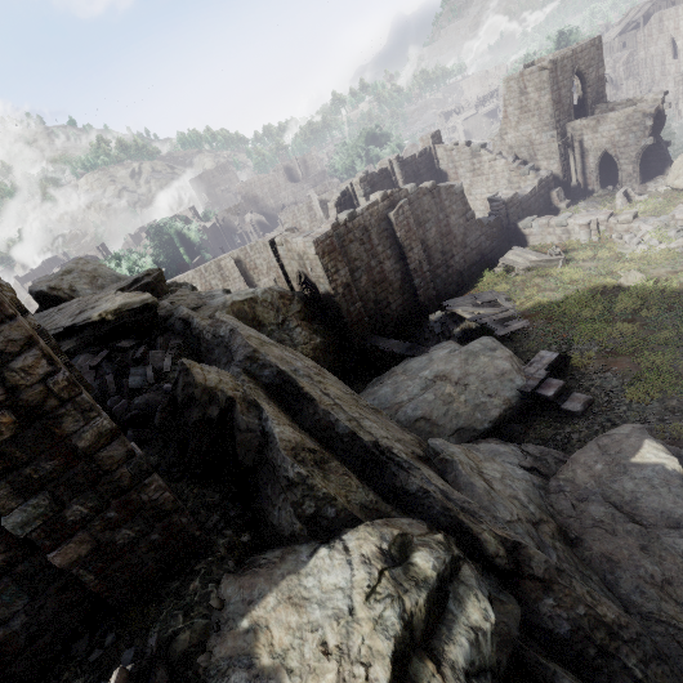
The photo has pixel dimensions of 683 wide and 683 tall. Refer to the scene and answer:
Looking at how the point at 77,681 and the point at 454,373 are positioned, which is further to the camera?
the point at 454,373

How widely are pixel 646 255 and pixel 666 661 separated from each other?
66.4 feet

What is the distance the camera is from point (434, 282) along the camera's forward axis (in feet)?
82.4

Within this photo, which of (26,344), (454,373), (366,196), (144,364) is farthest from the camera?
(366,196)

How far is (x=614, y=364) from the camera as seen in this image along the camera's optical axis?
1484cm

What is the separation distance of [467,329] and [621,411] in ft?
28.3

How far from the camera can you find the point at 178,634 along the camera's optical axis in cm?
473

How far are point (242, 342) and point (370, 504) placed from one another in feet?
20.5

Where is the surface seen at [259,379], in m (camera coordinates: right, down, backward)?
(-2.08, 0.97, -10.41)

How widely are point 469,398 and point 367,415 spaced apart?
18.7ft

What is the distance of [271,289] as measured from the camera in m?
18.9

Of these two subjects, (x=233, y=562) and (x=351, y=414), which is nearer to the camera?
(x=233, y=562)

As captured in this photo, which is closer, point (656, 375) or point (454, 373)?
point (656, 375)

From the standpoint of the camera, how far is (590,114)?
108 feet

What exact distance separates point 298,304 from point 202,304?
14.0 feet

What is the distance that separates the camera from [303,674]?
13.0ft

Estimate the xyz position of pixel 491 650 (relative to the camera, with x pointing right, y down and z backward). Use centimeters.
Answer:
(153, 316, -417)

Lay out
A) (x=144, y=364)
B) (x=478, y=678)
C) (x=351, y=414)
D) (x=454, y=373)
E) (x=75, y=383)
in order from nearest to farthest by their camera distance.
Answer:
(x=478, y=678) < (x=75, y=383) < (x=351, y=414) < (x=144, y=364) < (x=454, y=373)

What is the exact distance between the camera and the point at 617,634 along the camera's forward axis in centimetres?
536

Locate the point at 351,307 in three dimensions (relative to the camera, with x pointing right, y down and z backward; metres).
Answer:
(0.48, -1.77, -21.47)

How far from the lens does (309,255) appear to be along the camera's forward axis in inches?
799

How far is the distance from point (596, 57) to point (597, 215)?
1688 cm

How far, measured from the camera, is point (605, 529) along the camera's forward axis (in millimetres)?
8307
